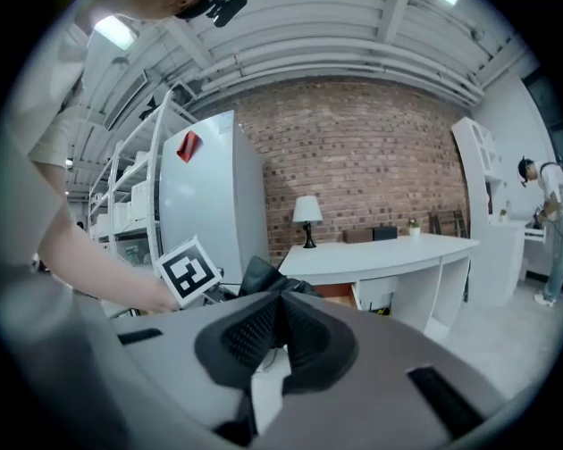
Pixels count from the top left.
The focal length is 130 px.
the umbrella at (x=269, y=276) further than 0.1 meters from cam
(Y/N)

Y

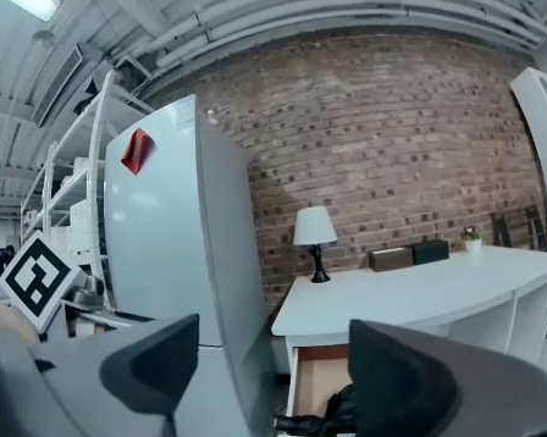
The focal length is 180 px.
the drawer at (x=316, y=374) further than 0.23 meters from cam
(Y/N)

Y

